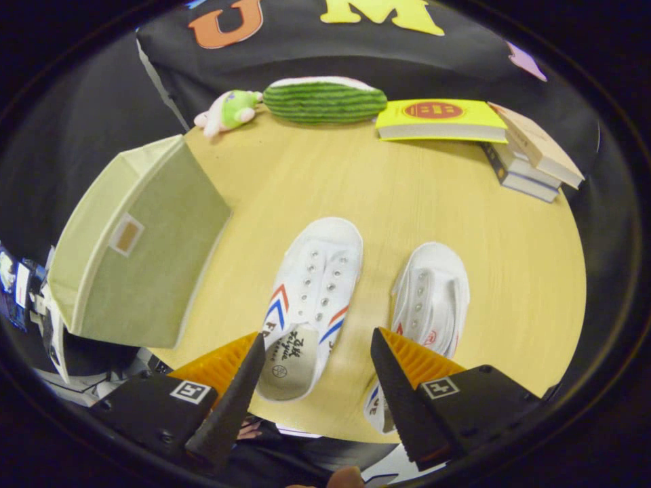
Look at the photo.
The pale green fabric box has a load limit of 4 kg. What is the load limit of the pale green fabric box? 4 kg
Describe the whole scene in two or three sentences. A light wooden table stands in front of black cloth with colourful letters on it. Two white canvas shoes without laces lie near the gripper's jaws, and a pale green fabric box is on the left. Along the back are a small pink and green plush toy, a green striped cushion that looks like watermelon, and some books.
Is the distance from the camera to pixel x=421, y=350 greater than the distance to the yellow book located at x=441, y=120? Nope.
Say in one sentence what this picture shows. A two-jawed gripper is held over a pair of white shoes on a light wooden table, with a fabric box, books and soft toys around them.
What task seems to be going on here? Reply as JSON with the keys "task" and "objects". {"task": "handling a pair of shoes with a gripper", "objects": ["white shoes", "gripper"]}
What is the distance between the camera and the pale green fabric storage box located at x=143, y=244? 18.4 cm.
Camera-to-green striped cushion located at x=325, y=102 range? 37.7 cm.
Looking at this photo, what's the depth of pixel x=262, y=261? 29.9 cm.
